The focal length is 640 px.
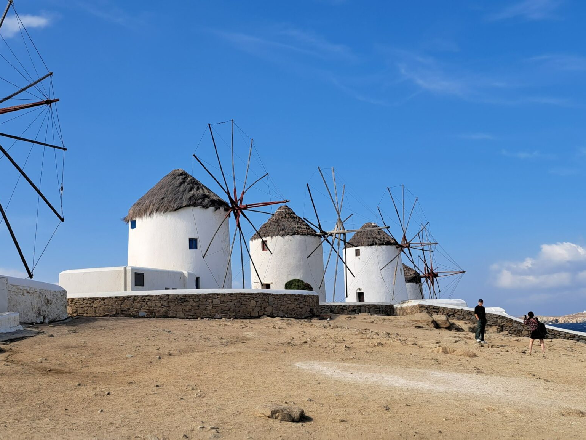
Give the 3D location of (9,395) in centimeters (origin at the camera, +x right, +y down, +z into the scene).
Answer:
(-335, 208, 733)

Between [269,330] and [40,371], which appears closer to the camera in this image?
[40,371]

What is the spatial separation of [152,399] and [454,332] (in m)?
16.0

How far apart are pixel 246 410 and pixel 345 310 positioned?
21.8m

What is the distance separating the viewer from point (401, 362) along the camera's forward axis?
11642 mm

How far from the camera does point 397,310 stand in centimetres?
3142

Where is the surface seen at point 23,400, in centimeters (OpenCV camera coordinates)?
(-311, 208, 716)

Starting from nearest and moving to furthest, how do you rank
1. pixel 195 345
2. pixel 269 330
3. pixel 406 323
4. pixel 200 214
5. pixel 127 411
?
pixel 127 411, pixel 195 345, pixel 269 330, pixel 406 323, pixel 200 214

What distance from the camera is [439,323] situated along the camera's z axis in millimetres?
24337

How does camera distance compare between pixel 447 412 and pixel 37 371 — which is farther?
pixel 37 371

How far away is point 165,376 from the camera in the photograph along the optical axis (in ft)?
29.9

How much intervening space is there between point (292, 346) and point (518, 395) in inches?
220

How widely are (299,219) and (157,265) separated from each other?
37.9 feet

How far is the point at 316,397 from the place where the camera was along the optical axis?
799 cm

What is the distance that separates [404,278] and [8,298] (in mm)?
33496

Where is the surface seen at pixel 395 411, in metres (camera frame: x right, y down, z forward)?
(1.17, 2.21, 7.47)

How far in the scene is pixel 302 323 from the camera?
20.2m

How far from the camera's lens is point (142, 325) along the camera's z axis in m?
16.7

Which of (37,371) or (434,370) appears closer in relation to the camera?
(37,371)

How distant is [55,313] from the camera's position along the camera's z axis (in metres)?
17.4

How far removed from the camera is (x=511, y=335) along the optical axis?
966 inches

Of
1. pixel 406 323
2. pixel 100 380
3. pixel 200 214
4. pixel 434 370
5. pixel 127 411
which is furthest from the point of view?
pixel 200 214

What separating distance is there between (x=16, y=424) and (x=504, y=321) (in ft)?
76.0
